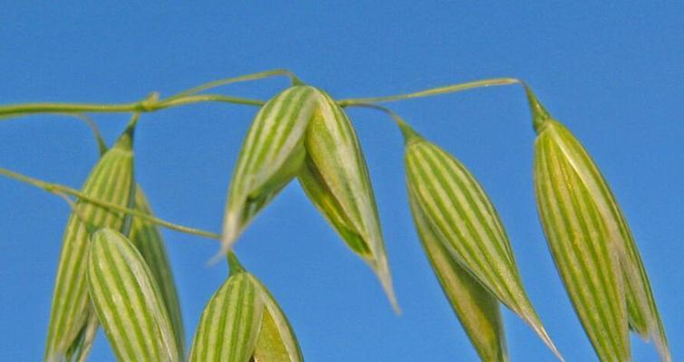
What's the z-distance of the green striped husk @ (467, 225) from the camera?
5.3 in
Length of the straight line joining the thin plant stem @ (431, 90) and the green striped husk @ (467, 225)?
0.5 in
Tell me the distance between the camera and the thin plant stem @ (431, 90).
5.5 in
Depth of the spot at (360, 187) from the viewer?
4.9 in
